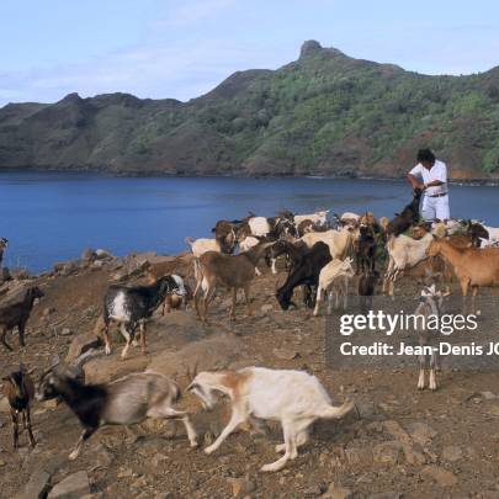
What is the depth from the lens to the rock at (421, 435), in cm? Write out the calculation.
Edge pixels: (408, 426), (433, 440)
Physical size across the line of sight: about 27.6 cm
Apparent size = sqrt((433 - 408)^2 + (440 - 426)^2) = 29 px
Focal length: about 650 px
Depth = focal length * physical size / apparent size = 650 * 27.6 / 29 = 618.6 cm
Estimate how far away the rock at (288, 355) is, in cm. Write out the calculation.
Edge pixels: (272, 353), (300, 355)
Physical size across the line of sight: about 37.0 cm
Apparent size = sqrt((300 - 272)^2 + (355 - 353)^2) = 28 px
Depth = focal length * physical size / apparent size = 650 * 37.0 / 28 = 858.9 cm
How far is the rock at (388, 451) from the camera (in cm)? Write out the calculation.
Edge pixels: (373, 452), (400, 452)
Physical size across the line of sight: about 24.9 cm
Apparent size = 400 - 373 = 27 px
Depth = focal length * physical size / apparent size = 650 * 24.9 / 27 = 599.4 cm
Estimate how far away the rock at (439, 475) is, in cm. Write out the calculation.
Edge pixels: (423, 467), (456, 483)
Physical size across the line of sight: about 31.4 cm
Apparent size = sqrt((456 - 423)^2 + (483 - 467)^2) = 37 px
Depth = focal length * physical size / apparent size = 650 * 31.4 / 37 = 551.6 cm
